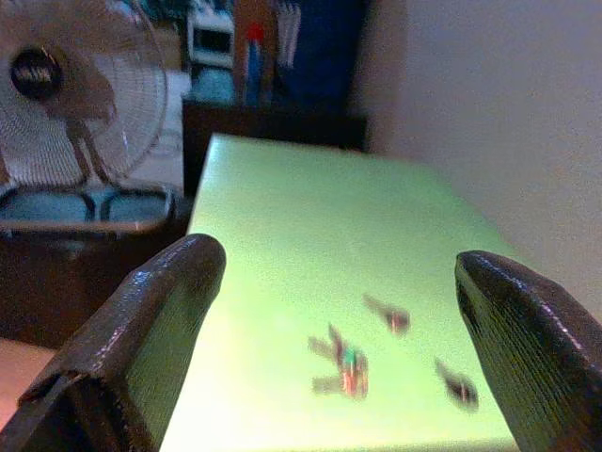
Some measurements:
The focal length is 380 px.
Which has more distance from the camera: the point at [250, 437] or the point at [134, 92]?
The point at [134, 92].
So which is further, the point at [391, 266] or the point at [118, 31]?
The point at [118, 31].
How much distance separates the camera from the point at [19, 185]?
868 mm.
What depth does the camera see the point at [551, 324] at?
67 mm.
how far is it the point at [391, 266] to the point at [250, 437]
272 mm.
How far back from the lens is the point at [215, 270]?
95 mm.
